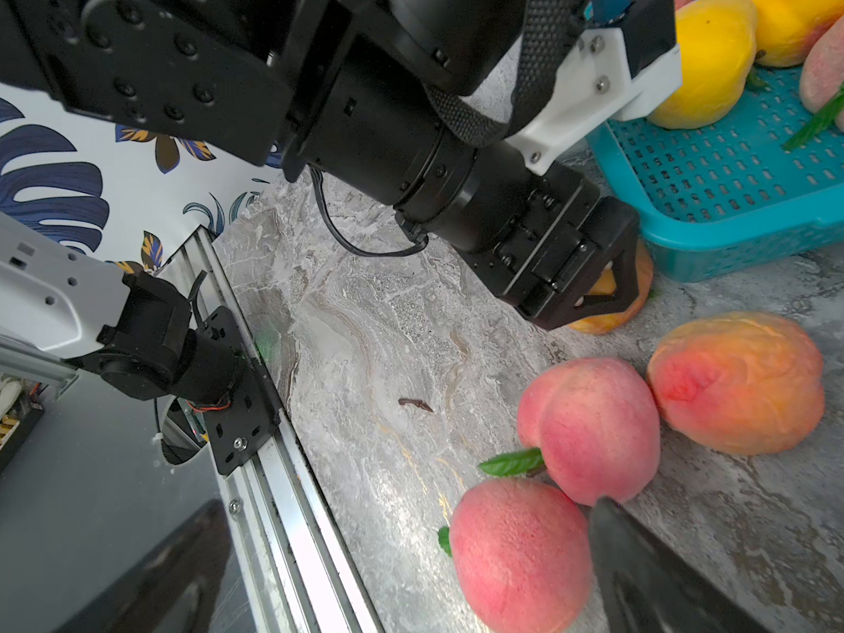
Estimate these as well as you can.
Along the direction of approach, how far does the orange peach near (607,325) lie ahead of the tips in mm?

Close to 163 millimetres.

Quick one: lateral offset from the jaws to the orange peach near (607,325) in mm?

Approximately 134 millimetres to the right.

